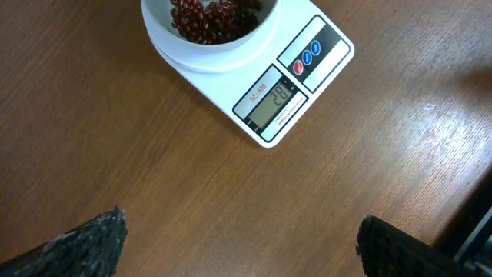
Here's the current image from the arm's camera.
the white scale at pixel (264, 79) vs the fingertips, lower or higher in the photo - higher
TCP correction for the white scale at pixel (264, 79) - right: 19 mm; up: 11 mm
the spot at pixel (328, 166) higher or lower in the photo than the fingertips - higher
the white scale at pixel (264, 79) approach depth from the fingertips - 200 mm
